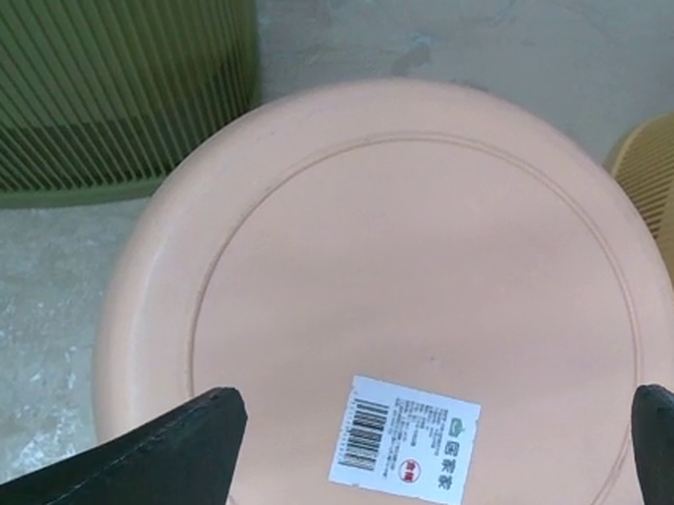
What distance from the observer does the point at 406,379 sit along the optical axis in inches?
8.40

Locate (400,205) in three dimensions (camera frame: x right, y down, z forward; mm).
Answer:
(21, -15, 225)

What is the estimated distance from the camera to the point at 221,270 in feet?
0.706

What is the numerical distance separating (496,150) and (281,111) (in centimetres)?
7.2

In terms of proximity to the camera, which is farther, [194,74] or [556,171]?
[194,74]

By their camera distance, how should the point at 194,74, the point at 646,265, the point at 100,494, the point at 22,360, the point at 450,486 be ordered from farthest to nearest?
the point at 22,360 → the point at 194,74 → the point at 646,265 → the point at 450,486 → the point at 100,494

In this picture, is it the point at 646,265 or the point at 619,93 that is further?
the point at 619,93

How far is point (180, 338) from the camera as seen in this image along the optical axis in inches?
8.28

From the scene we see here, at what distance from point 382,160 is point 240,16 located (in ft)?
0.580

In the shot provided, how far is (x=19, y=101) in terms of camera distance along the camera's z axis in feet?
1.098

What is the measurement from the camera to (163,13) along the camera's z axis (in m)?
0.297

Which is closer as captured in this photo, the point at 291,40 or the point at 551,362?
the point at 551,362

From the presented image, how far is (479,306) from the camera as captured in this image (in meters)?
0.221

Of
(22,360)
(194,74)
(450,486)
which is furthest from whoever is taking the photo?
(22,360)

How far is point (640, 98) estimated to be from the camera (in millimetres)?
523

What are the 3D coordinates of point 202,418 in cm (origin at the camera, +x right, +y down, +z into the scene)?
(-2.3, 3.0, 12.6)

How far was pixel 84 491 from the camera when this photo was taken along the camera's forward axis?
91 millimetres

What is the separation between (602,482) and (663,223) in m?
0.219

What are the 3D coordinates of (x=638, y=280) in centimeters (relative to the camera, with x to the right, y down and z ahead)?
(10.7, 1.0, 22.8)

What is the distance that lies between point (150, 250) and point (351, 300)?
0.061 meters

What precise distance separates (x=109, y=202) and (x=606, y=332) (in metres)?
0.335

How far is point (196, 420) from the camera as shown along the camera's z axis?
124 mm

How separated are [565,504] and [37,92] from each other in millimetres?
278
